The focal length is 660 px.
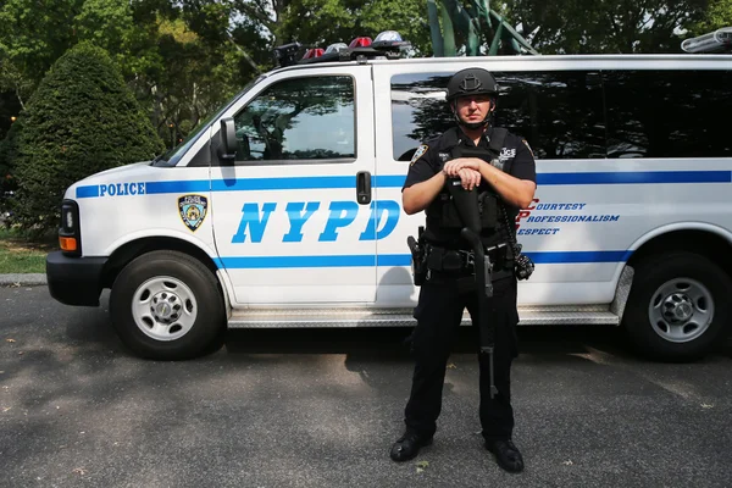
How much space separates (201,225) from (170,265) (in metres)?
0.37

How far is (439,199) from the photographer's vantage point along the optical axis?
10.2 ft

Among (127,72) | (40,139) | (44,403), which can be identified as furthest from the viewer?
(127,72)

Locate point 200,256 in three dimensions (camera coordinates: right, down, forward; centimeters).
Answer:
(-121, 9, 482)

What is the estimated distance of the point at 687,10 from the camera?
22.2 meters

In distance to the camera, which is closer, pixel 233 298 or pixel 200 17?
pixel 233 298

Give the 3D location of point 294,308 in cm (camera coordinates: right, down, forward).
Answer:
(-52, 47, 478)

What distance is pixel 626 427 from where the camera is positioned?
3.74 meters

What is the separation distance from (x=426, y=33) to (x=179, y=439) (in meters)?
18.8

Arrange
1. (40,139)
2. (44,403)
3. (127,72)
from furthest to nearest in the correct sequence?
(127,72)
(40,139)
(44,403)

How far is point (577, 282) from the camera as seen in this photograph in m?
4.72

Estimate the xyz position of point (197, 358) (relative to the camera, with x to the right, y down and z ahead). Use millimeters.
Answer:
(-1269, 857, 4941)

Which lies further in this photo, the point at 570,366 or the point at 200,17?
the point at 200,17

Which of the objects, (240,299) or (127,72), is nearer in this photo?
(240,299)

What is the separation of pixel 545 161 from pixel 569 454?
207 cm

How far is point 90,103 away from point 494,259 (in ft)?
25.1

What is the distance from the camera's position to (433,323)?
3246 millimetres

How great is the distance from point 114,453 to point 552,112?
3.54 meters

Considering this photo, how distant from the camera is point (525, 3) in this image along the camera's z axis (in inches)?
903

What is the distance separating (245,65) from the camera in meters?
26.4

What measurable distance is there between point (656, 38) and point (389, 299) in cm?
2191

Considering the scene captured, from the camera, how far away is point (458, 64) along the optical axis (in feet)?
15.2

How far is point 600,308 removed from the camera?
189 inches
